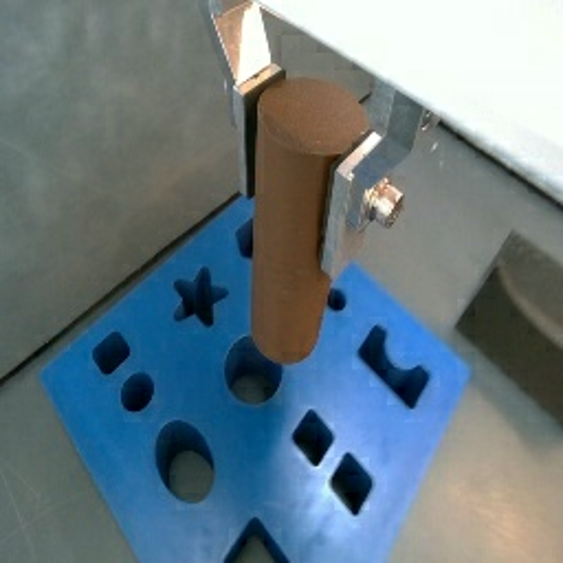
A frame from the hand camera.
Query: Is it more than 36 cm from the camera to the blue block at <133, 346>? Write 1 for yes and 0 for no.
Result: 0
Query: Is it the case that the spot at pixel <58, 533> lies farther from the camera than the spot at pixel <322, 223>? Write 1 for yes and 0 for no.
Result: 1
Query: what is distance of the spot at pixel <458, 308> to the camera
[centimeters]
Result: 35.6 cm
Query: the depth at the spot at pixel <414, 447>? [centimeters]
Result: 23.4 cm
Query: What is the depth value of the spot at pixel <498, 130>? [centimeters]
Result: 6.5 cm
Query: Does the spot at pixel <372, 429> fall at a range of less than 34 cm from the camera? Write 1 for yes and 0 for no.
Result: 1
